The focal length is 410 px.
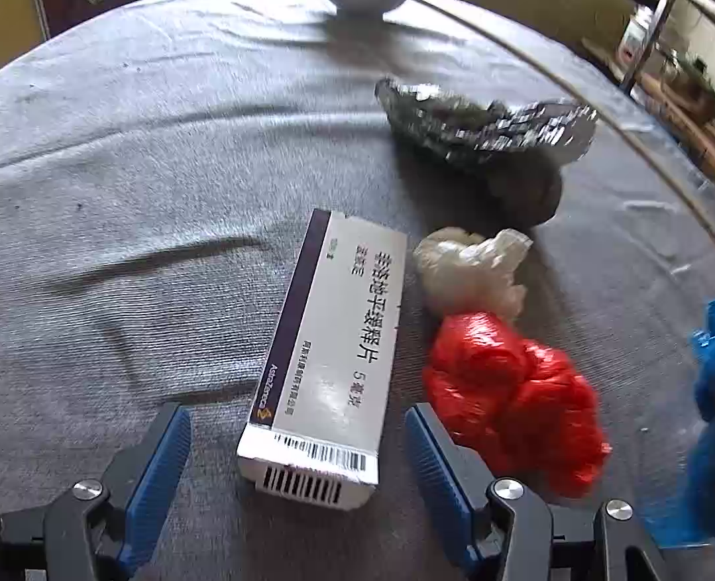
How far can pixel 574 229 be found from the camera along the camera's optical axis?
0.242 meters

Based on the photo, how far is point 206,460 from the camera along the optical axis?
0.428ft

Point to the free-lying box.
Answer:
(328, 360)

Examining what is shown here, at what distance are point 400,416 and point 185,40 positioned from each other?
0.362 meters

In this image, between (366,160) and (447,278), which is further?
(366,160)

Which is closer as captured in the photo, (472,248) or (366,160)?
(472,248)

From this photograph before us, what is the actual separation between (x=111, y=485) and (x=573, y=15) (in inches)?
68.28

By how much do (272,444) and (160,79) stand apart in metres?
0.283

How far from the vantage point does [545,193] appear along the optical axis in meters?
0.202

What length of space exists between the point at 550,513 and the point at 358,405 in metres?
0.076

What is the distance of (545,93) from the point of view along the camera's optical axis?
363mm

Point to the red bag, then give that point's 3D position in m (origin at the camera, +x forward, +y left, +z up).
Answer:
(513, 393), at (0.130, -0.055, -0.035)

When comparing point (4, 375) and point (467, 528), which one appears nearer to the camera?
point (467, 528)

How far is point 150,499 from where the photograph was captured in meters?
0.074

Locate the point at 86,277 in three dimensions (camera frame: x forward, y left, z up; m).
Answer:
(0.158, 0.124, 0.007)

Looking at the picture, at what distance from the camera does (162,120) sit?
0.228 meters

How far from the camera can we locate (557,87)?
0.386 meters

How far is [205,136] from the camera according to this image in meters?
0.224

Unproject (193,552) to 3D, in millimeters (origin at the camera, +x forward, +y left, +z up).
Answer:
(111, 54, -91)
